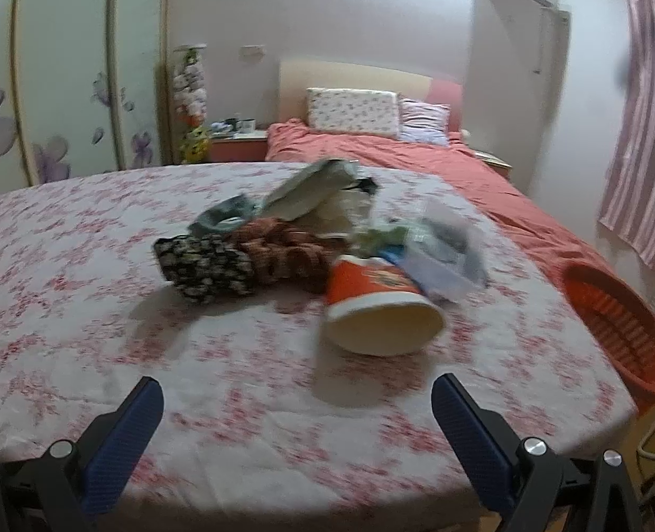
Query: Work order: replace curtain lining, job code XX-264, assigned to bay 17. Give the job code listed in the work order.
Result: The job code is XX-264.
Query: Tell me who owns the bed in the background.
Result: I can't tell who owns the bed from a photo.
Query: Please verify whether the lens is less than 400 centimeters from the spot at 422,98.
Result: Yes.
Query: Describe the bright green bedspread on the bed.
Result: The bedspread isn't bright green; it is a coral pink or reddish colour.
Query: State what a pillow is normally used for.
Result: A pillow is normally used to support the head while resting or sleeping.
